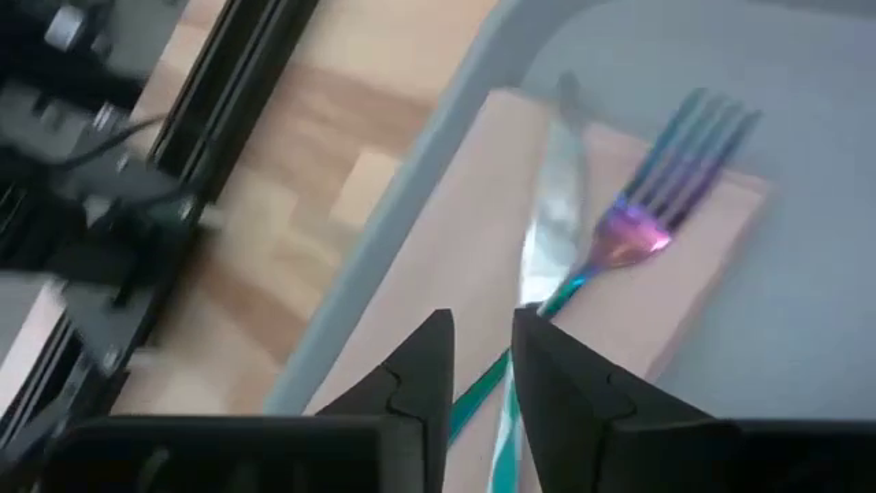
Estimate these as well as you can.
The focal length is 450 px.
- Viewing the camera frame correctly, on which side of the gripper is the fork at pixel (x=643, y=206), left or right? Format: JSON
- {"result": "right"}
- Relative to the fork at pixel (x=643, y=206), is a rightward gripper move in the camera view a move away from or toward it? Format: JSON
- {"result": "toward"}
